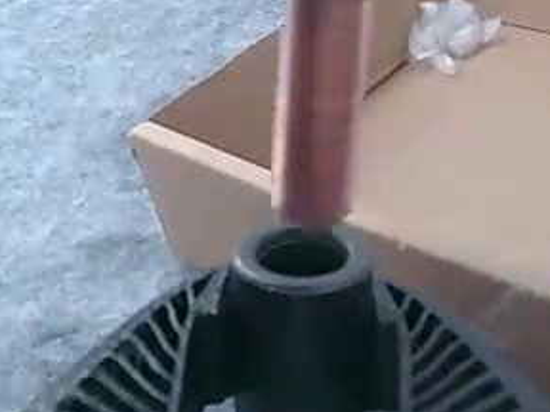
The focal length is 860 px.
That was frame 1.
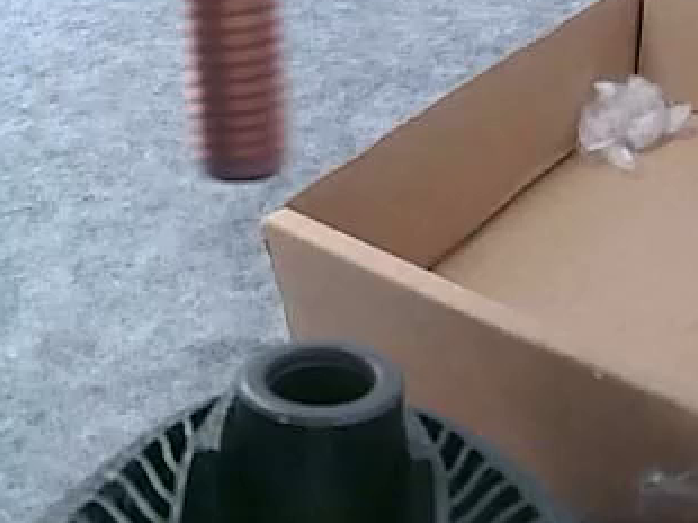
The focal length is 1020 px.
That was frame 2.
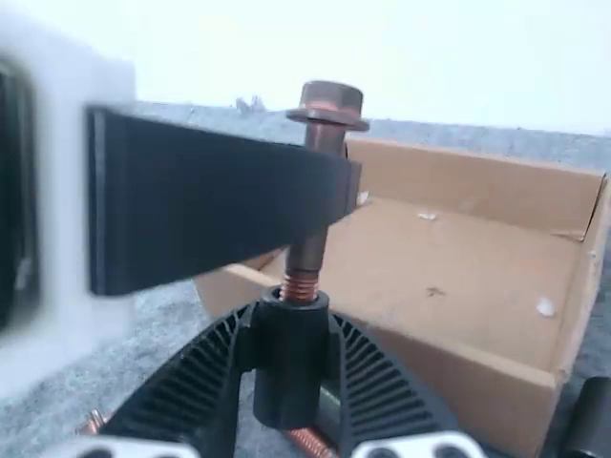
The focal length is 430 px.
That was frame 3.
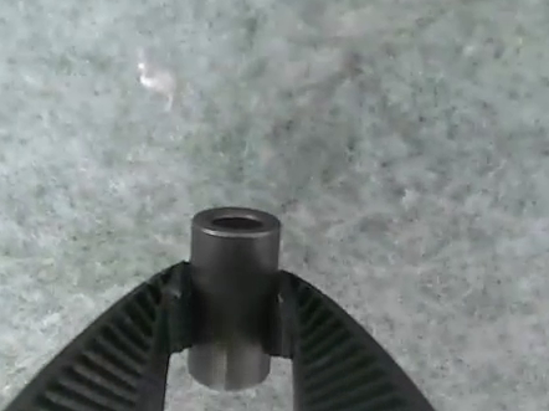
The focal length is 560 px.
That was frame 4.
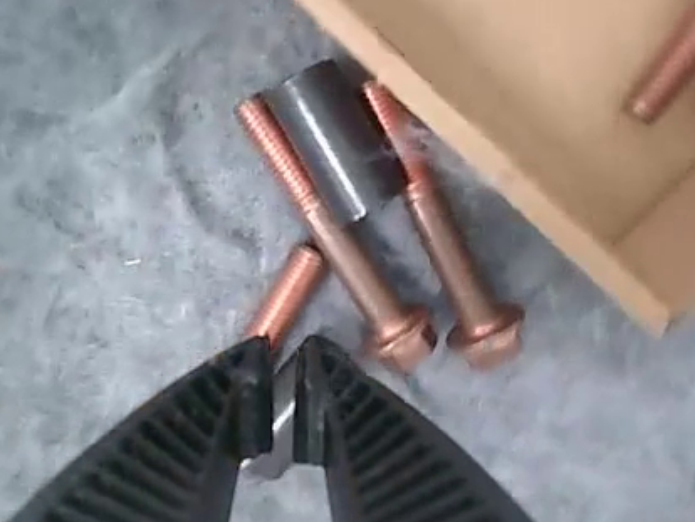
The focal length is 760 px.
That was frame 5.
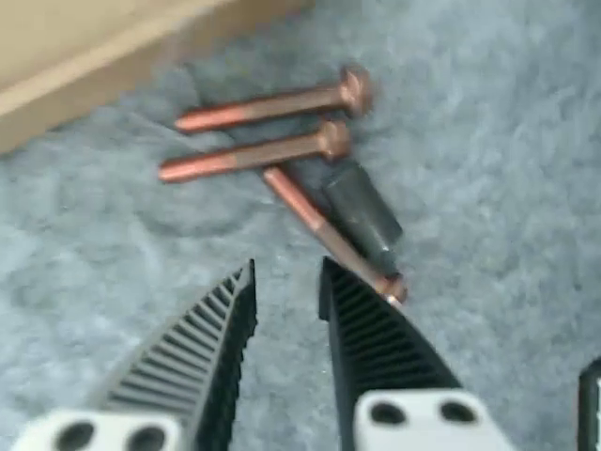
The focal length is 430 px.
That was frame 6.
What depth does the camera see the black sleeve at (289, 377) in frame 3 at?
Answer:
112 millimeters.
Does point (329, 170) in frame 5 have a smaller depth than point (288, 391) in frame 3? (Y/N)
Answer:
N.
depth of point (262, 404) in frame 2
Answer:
109 millimeters.
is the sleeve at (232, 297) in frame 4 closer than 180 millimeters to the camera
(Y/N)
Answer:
Y.
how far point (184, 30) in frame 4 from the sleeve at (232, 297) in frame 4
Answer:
64 millimeters.
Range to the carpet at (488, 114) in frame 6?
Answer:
164 millimeters.
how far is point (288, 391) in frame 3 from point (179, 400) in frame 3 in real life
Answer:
35 millimeters.
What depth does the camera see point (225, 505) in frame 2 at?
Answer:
115 millimeters.
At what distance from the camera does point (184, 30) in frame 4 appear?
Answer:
133 millimeters.
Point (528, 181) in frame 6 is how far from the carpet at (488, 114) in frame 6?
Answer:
31 millimeters.
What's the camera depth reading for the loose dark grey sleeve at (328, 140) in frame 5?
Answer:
171 millimeters.
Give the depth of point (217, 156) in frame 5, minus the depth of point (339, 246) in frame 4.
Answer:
45 millimeters.
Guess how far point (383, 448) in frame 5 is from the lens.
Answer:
106 millimeters.
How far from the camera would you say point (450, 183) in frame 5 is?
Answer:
192 millimeters.
